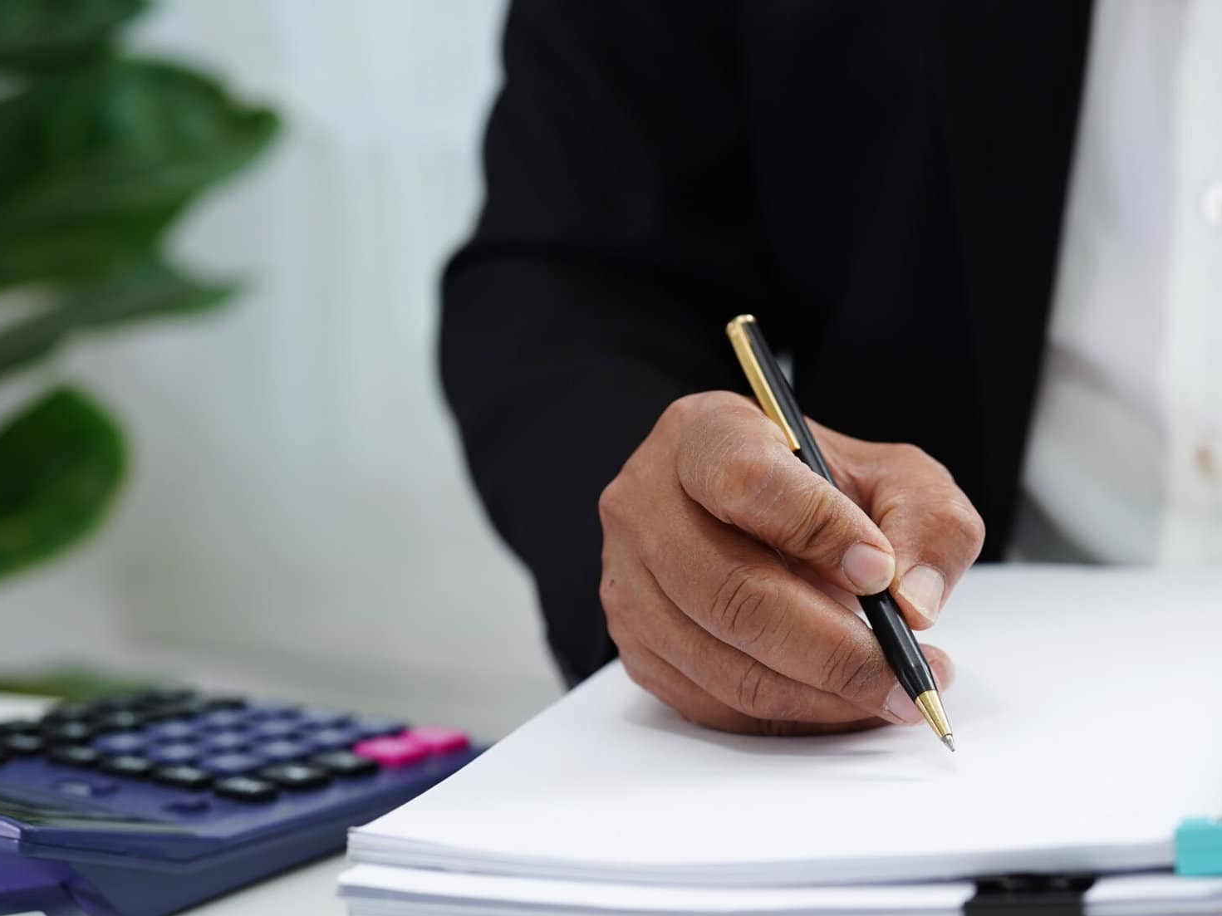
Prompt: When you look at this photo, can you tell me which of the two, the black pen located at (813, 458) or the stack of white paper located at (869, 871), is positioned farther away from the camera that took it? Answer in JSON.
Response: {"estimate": "black pen"}

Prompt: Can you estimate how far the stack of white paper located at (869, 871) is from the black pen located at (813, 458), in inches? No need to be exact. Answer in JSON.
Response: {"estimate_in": 6}

